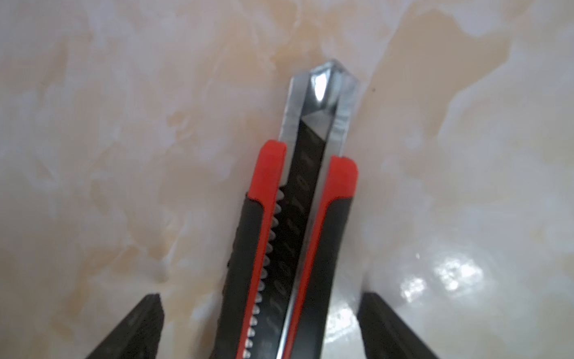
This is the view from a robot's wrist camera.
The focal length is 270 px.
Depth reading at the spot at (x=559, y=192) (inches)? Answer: ~4 in
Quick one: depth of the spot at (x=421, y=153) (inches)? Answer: ~3 in
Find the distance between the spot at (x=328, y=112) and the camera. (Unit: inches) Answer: ~3 in
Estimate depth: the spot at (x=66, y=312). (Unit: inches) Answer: ~4 in
